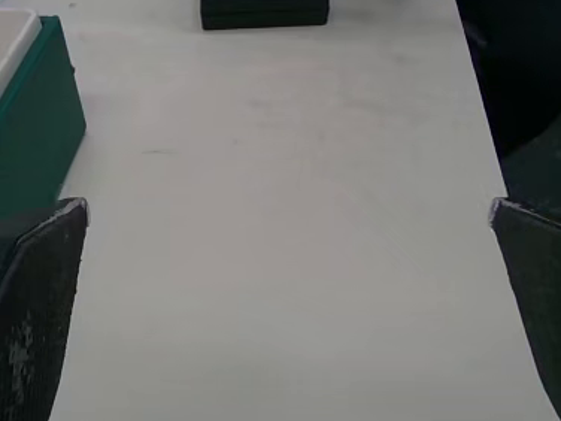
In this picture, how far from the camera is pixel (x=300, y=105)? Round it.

0.27 m

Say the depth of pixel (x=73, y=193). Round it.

0.23 m

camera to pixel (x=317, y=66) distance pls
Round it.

0.29 m

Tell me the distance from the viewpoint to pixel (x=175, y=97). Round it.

0.27 m

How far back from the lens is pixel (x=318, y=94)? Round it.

0.27 m

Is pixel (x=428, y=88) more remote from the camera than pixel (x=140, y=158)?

Yes

